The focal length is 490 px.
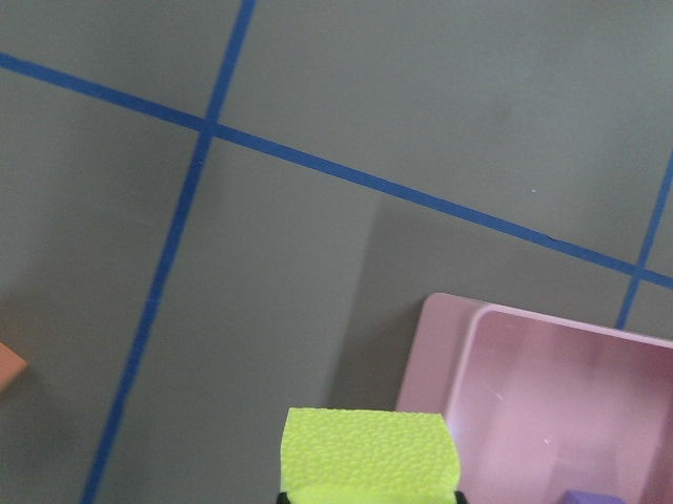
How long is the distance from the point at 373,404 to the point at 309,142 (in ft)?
0.73

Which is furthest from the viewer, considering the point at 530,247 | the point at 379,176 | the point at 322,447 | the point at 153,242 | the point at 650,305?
the point at 650,305

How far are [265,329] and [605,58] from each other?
36.7 cm

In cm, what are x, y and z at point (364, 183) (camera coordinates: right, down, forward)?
(2.2, -5.6, 38.7)

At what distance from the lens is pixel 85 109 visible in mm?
344

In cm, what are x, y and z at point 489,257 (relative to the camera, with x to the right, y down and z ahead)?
(13.0, 0.3, 41.6)

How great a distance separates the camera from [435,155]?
15.62 inches

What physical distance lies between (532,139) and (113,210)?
1.112 feet

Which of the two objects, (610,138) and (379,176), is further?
(610,138)

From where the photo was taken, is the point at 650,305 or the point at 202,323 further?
the point at 650,305

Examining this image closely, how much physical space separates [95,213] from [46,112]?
2.99 inches

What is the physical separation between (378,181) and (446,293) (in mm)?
111

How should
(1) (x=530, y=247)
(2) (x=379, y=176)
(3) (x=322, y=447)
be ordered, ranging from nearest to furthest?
(3) (x=322, y=447) → (2) (x=379, y=176) → (1) (x=530, y=247)

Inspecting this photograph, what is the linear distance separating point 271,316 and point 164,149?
0.489 ft

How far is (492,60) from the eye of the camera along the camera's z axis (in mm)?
397

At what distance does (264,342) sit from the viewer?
15.21 inches

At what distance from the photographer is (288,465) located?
4.86 inches

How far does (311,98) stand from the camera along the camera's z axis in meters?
0.37

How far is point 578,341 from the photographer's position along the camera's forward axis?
1.446ft

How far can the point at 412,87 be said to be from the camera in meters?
0.39

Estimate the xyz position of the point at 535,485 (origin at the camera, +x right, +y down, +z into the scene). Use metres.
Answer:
(0.184, 0.214, 0.448)

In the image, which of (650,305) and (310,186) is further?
(650,305)

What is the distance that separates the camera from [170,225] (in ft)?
1.19
